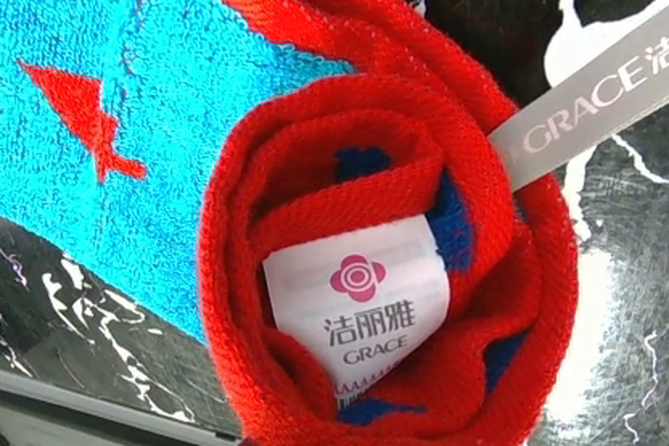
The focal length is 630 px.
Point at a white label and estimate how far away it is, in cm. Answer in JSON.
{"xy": [362, 293], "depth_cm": 10.4}
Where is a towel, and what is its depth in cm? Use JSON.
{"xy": [187, 95], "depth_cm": 13.9}
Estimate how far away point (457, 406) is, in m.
0.097
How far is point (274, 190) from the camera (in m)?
0.109
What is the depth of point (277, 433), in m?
0.086
